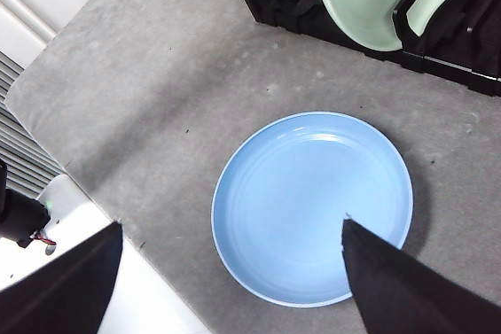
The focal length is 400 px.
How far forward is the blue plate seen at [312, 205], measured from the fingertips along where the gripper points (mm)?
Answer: 244 mm
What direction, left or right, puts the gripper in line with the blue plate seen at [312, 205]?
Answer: right
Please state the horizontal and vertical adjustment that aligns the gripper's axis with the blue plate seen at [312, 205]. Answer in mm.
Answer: right by 81 mm, down by 136 mm
